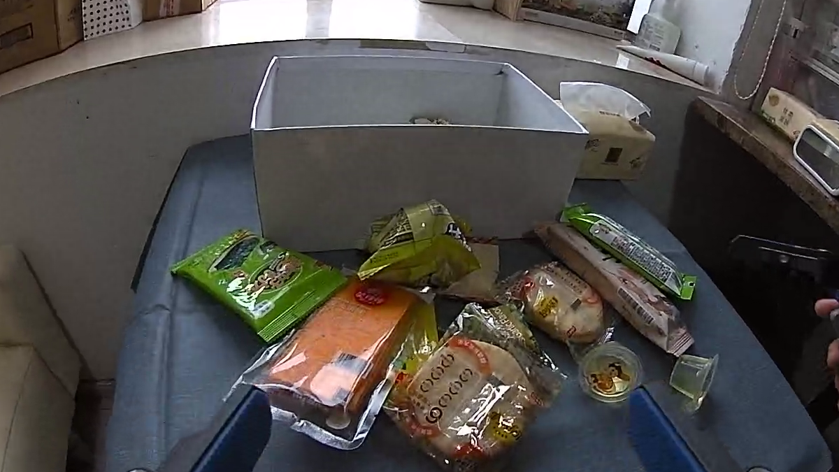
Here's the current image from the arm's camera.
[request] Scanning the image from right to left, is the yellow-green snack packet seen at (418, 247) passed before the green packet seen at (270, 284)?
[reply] yes
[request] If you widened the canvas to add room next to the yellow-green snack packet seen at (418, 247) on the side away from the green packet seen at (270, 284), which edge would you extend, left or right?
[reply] right
